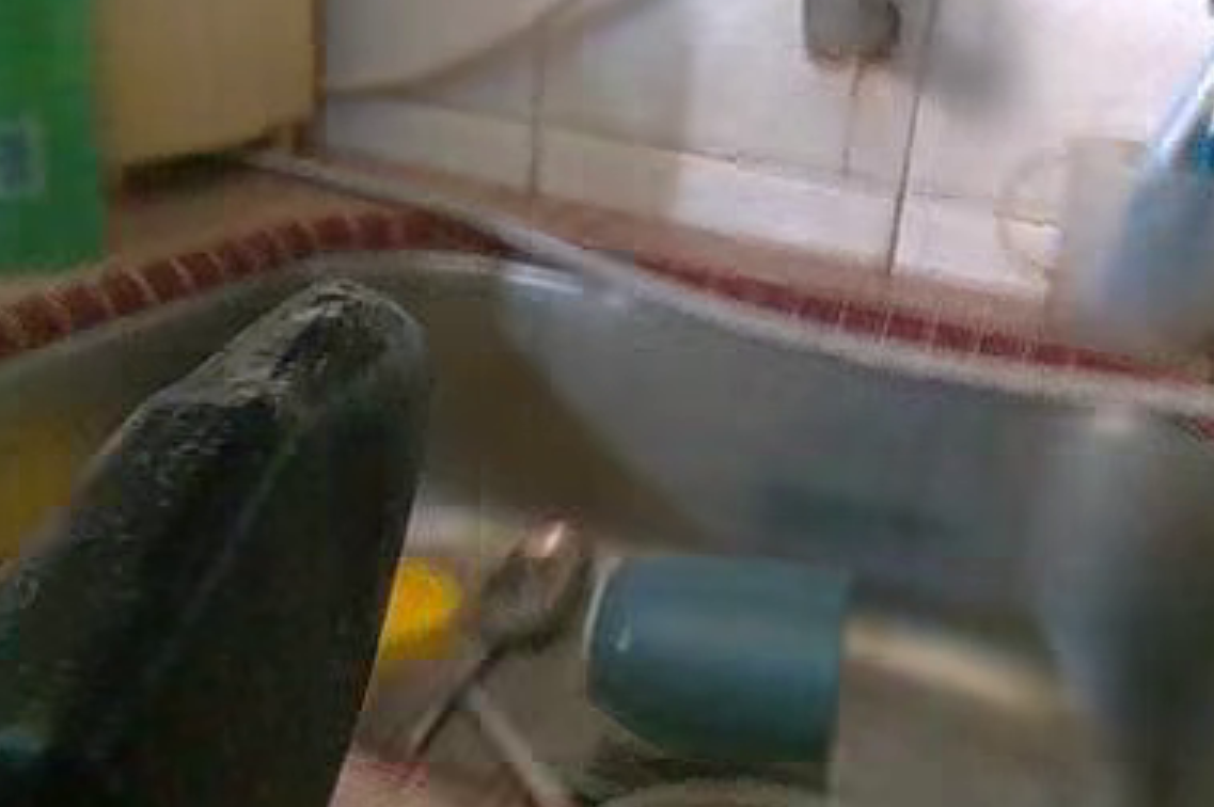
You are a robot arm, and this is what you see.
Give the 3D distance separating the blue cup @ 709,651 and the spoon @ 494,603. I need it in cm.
13.0cm
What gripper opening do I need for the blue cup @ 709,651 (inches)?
3.6in
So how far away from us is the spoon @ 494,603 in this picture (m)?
0.549m
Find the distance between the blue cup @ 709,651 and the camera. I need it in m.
0.459m
